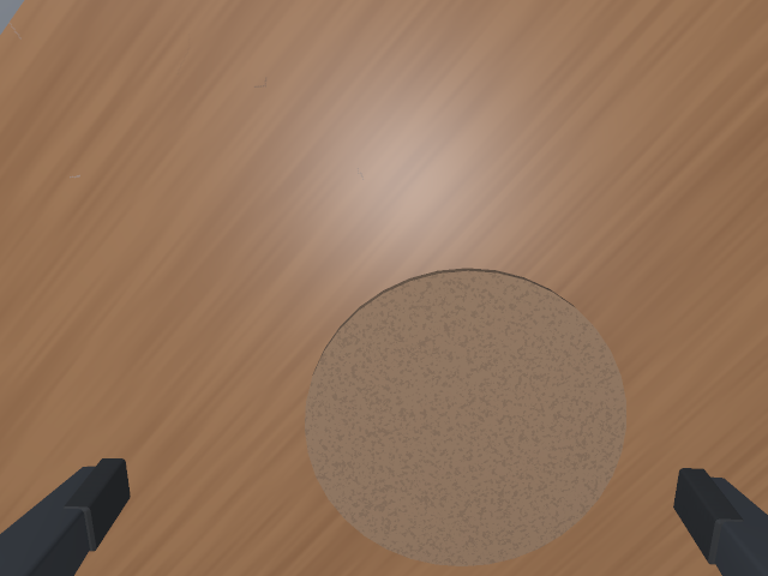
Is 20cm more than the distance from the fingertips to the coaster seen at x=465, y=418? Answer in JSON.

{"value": true}

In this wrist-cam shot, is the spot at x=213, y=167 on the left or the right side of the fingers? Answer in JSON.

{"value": "left"}

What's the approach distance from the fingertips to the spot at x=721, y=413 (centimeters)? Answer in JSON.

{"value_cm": 8.4}

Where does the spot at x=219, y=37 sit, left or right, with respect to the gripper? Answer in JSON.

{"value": "left"}

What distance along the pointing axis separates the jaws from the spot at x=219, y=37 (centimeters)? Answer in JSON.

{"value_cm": 8.8}

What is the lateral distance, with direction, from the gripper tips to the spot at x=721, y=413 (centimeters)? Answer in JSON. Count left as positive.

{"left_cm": -10.6}

